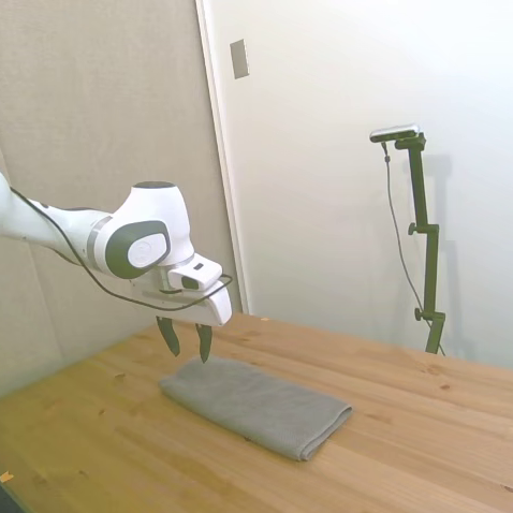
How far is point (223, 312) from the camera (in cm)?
73.5
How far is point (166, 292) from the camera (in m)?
0.743
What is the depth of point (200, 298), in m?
0.740
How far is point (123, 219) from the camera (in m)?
0.628
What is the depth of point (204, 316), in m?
0.750
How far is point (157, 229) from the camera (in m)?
0.644
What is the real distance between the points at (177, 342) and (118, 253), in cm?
29.5
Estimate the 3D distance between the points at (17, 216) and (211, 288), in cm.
30.8
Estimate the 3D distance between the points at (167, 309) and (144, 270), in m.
0.159
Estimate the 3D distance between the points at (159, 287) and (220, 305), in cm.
11.0
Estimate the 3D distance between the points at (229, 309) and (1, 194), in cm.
39.9
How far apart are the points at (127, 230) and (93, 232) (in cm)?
5.6
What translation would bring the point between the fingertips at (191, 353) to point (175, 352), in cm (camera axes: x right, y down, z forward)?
-3.2, -0.2, 0.0
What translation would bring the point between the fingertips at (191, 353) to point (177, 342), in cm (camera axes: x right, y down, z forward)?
-2.9, -2.0, 0.4
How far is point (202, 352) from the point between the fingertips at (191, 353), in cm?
4.2
